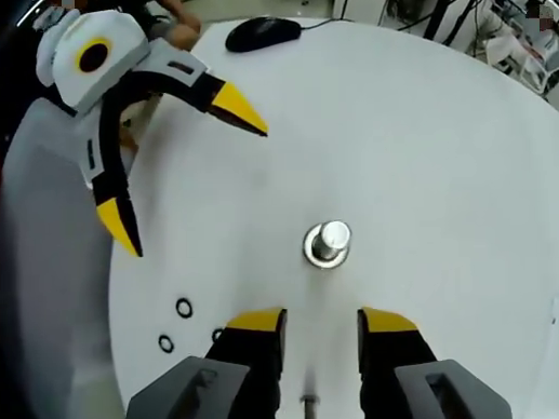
Input: Who's closer to the camera, point (275, 329) or point (355, 376)?
[A] point (275, 329)
[B] point (355, 376)
Output: [A] point (275, 329)
Input: Point (369, 22) is how far from the camera?
[A] 122.2 centimeters
[B] 211.4 centimeters
[C] 70.7 centimeters
Output: [A] 122.2 centimeters
Input: For this photo, is point (321, 214) or point (310, 333) closer to the camera?
[A] point (321, 214)
[B] point (310, 333)
Output: [B] point (310, 333)
